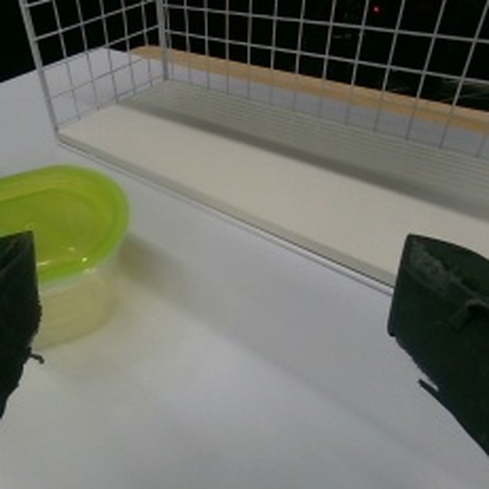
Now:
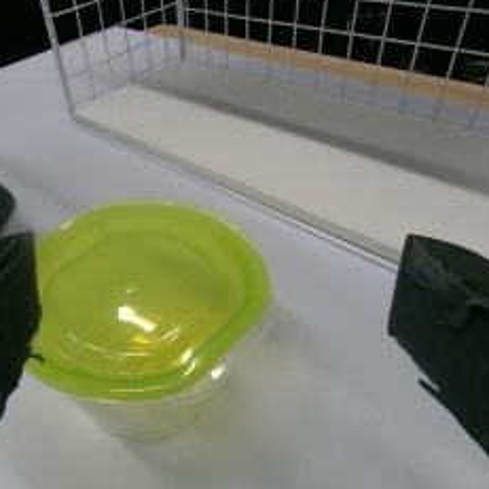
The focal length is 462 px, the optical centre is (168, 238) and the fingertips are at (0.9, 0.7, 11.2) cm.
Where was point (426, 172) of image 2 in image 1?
[399, 189]
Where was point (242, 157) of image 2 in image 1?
[222, 175]
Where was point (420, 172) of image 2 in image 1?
[393, 189]
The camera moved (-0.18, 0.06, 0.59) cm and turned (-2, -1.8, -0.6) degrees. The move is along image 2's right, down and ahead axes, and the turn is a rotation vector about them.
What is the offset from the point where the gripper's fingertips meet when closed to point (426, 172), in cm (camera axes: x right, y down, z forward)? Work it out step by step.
In image 1: (399, 189)
Lens distortion: small
Without the rotation = (399, 189) rotated by (2, 1.8, 0.6) degrees = (419, 174)
Disparity in x = 419 − 426 = -7 px, too small to triangulate
Depth by eye ≈ 30.2 cm
Right of the camera ≈ 17.0 cm
Down from the camera ≈ -4.4 cm
From the fingertips = (right, down, depth) − fingertips = (17.0, -4.4, 30.2) − (0.9, 0.7, 11.2) = (16.1, -5.1, 19.0) cm
Between the fingers? no
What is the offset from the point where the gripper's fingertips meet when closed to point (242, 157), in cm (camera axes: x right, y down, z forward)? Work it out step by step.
In image 1: (222, 175)
Lens distortion: small
Without the rotation = (222, 175) rotated by (2, 1.8, 0.6) degrees = (238, 159)
Disparity in x = 238 − 242 = -4 px, too small to triangulate
Depth by eye ≈ 33.9 cm
Right of the camera = (x − centre x) × depth ÷ focal length = (242 − 168) × 33.9 ÷ 462 = 5.4 cm
Down from the camera = (y − centre y) × depth ÷ focal length = (157 − 238) × 33.9 ÷ 462 = -5.9 cm
From the fingertips = (right, down, depth) − fingertips = (5.4, -5.9, 33.9) − (0.9, 0.7, 11.2) = (4.5, -6.6, 22.7) cm
Between the fingers? no
